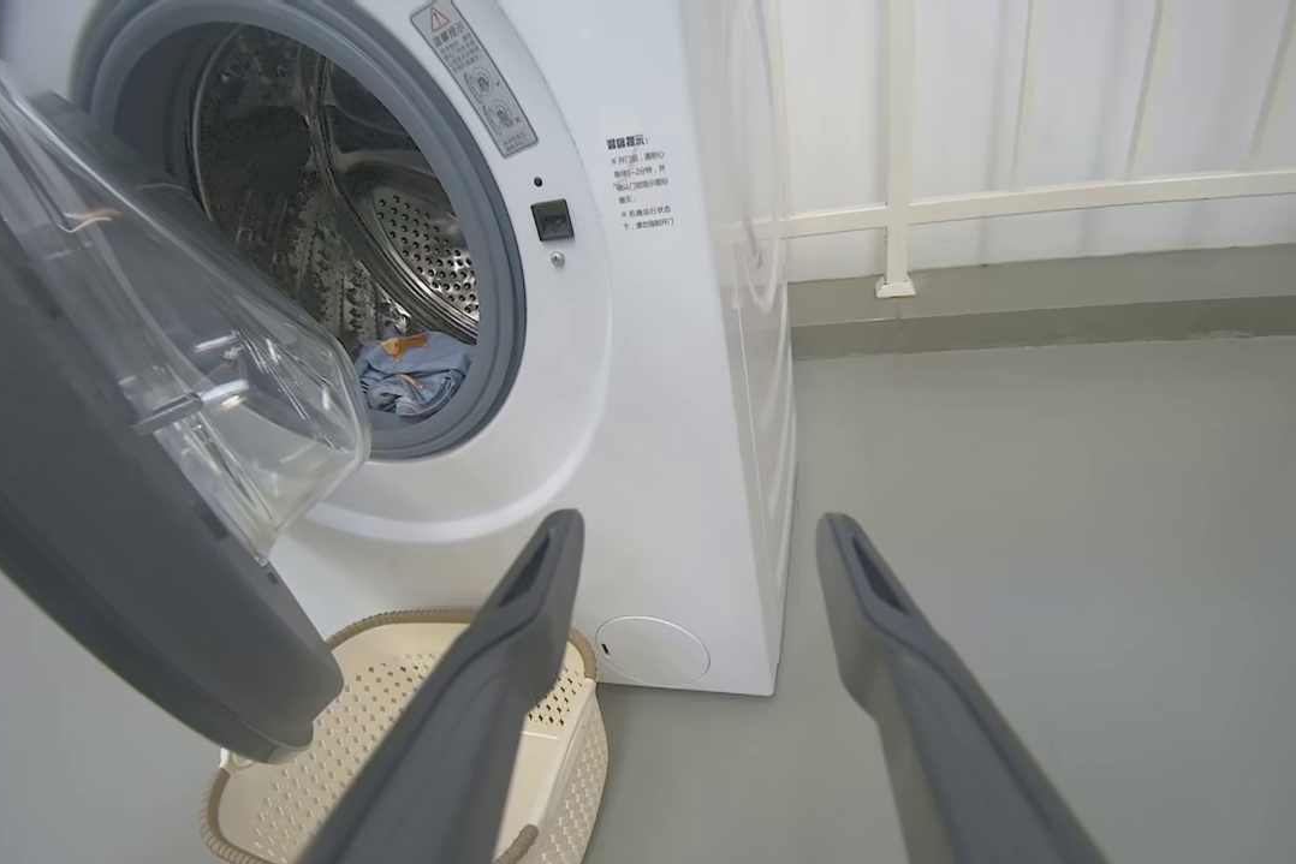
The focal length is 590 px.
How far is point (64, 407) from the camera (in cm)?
14.4
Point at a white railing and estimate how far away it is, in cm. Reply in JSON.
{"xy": [1213, 188], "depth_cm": 91.7}
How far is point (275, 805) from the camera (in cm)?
45.7
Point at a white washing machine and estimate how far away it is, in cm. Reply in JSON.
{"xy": [577, 106], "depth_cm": 28.8}
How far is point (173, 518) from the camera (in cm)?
16.7
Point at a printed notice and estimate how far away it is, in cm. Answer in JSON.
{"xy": [636, 160], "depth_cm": 29.7}
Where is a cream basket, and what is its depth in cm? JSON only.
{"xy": [267, 800], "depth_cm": 45.3}
